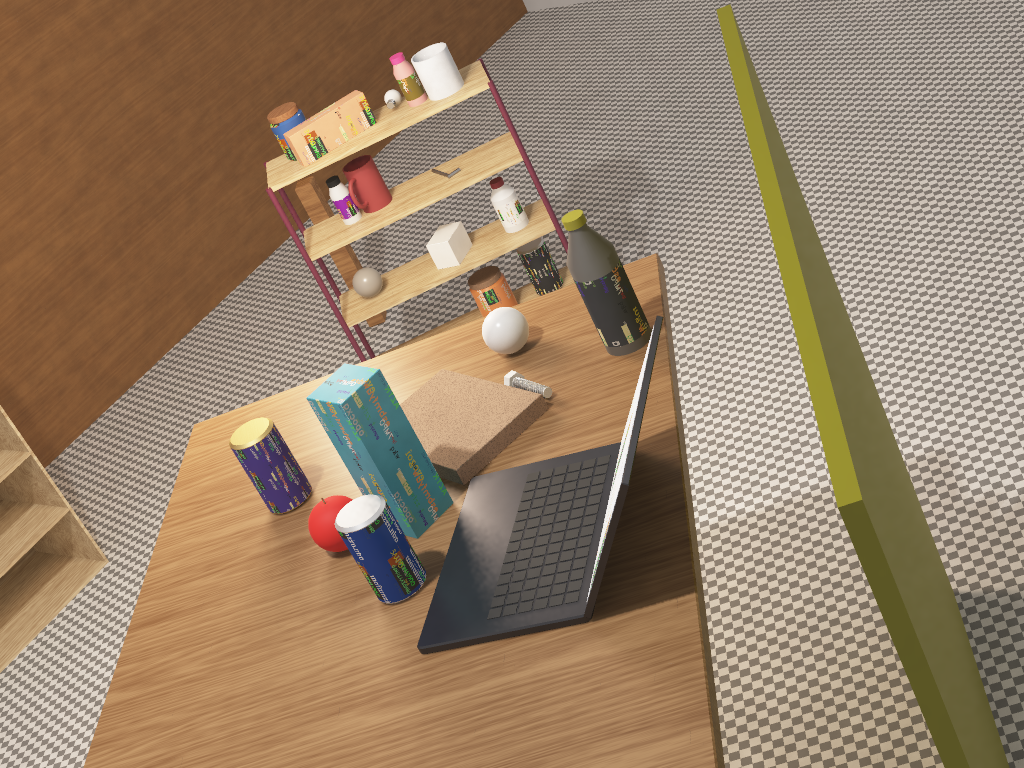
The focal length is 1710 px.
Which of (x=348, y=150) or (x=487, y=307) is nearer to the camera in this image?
(x=348, y=150)

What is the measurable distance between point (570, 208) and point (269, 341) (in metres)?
0.913

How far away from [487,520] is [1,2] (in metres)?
3.053

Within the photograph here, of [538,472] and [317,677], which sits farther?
[538,472]

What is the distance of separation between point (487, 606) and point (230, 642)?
1.229 feet

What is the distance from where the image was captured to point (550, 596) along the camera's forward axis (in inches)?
75.06

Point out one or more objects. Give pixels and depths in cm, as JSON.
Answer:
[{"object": "ball", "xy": [505, 330], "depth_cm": 238.5}, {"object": "box", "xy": [380, 446], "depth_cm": 208.1}]

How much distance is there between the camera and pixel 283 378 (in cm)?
453.3

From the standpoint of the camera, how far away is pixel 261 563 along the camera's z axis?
224.5cm

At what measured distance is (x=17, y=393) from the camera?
4.625m

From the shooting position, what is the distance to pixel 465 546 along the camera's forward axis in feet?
6.750

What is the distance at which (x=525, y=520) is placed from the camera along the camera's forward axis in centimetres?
205.0

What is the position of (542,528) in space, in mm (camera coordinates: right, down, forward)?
(36, 170, 2019)

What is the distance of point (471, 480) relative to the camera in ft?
7.131

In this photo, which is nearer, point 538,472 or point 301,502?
point 538,472

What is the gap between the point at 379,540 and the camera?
78.44 inches

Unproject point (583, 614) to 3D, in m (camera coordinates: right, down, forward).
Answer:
(0.077, 0.250, 1.856)

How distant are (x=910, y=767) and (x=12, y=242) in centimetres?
297.2
